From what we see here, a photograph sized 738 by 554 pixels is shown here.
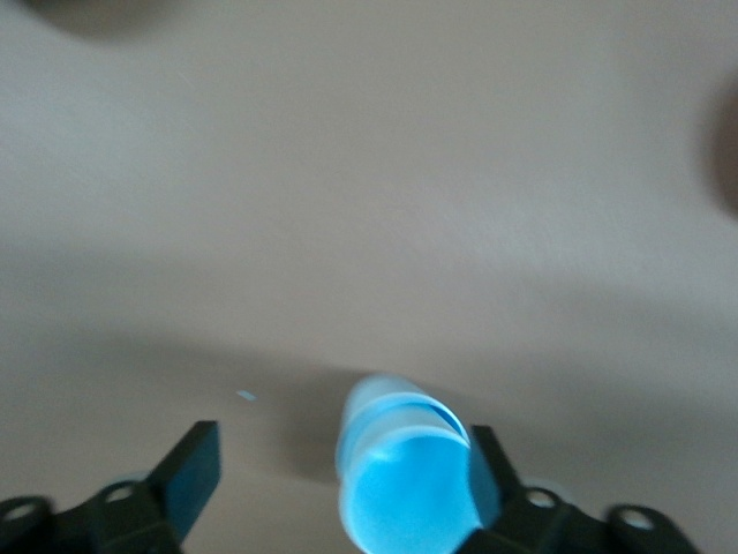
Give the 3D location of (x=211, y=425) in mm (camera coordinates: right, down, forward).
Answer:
(-53, 47, 147)

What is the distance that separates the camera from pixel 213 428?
14.7cm

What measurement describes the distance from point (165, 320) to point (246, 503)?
0.485 ft

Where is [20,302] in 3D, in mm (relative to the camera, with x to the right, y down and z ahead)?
(-241, 14, 303)

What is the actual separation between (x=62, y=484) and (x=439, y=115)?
0.38m

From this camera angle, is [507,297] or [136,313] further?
[507,297]

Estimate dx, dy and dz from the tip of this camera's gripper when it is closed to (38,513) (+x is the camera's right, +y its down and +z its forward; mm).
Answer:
(-64, -11, -66)

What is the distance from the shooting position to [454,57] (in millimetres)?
326

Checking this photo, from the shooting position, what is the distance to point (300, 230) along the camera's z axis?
0.32 metres

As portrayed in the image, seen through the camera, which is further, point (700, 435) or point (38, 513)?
point (700, 435)

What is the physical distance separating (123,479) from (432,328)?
0.25m

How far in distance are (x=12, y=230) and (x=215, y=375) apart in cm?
16.7

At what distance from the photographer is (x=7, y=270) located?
30.1 centimetres

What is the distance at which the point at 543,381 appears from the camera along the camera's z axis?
0.35 meters

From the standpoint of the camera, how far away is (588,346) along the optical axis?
352 mm

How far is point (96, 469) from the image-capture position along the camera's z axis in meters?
0.32

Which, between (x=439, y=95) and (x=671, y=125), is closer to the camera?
(x=439, y=95)

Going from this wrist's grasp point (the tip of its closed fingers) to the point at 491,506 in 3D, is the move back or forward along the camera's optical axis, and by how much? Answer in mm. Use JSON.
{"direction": "back", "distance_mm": 44}

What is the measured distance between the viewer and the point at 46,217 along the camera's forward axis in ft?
0.99

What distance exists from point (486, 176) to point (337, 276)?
13.4cm

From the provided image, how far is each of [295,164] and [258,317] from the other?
113 millimetres

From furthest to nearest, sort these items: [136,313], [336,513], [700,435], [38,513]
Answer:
[700,435], [336,513], [136,313], [38,513]

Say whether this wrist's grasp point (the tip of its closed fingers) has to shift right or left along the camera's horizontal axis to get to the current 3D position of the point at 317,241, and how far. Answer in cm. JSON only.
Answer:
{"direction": "left", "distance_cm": 2.9}

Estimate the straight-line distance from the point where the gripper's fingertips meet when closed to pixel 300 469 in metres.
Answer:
0.19

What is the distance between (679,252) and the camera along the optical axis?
0.36 metres

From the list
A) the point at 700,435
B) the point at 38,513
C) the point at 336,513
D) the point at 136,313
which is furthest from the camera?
the point at 700,435

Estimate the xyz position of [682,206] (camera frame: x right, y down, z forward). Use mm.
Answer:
(247, -61, 353)
